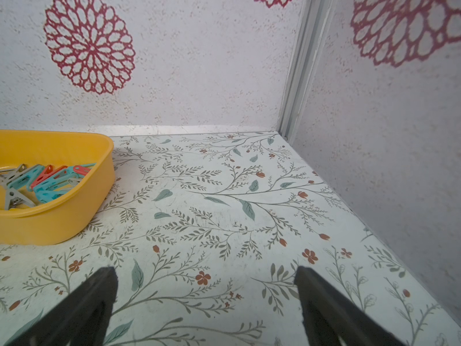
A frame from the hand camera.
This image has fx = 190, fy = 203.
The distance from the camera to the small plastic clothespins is 0.299 m.
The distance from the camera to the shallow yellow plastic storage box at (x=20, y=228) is 0.202 m.
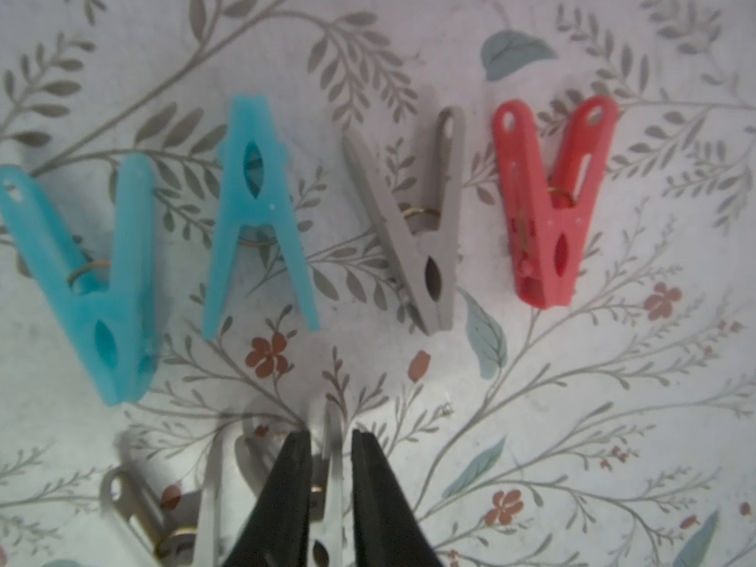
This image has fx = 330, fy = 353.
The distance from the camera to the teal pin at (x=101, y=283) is 0.082 m.
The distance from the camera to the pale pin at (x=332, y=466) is 0.103 m.
